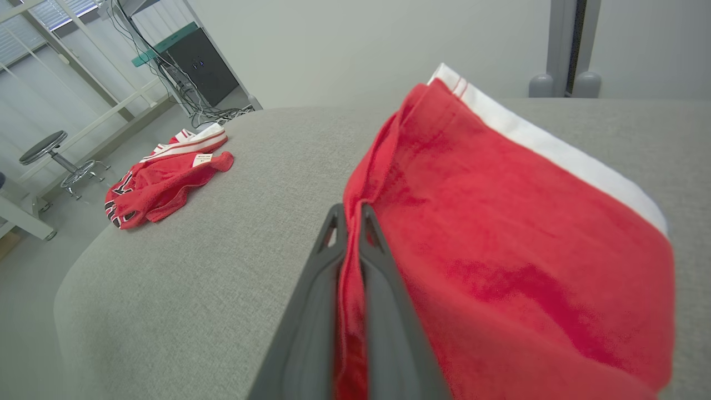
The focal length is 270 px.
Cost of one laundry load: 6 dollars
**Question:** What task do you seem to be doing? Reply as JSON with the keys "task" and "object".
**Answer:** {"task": "handling fabric", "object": "red cloth item with a white edge"}

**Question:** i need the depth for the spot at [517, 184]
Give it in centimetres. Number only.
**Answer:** 16.7

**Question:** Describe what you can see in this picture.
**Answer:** A gripper is pinching a red fabric item with a white edge over a grey surface, with another red and white item lying to the left and a round stool and some cables in the background.

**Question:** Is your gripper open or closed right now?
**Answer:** Closed on red fabric

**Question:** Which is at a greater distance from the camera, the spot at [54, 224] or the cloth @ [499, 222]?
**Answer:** spot at [54, 224]

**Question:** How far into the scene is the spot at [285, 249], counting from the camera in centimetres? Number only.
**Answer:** 24.7

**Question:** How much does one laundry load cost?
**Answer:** 6 dollars

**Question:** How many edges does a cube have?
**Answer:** 12 edges

